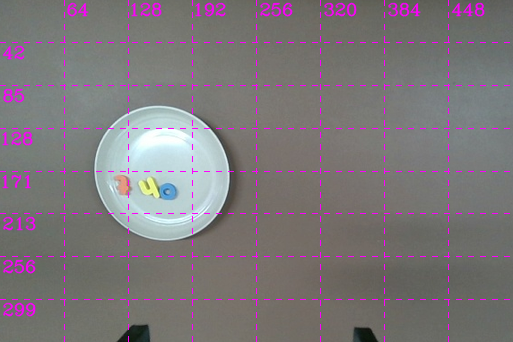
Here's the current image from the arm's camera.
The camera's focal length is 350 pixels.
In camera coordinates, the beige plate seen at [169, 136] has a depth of 521 millimetres.
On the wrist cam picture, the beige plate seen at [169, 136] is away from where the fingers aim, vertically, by 125 millimetres up.
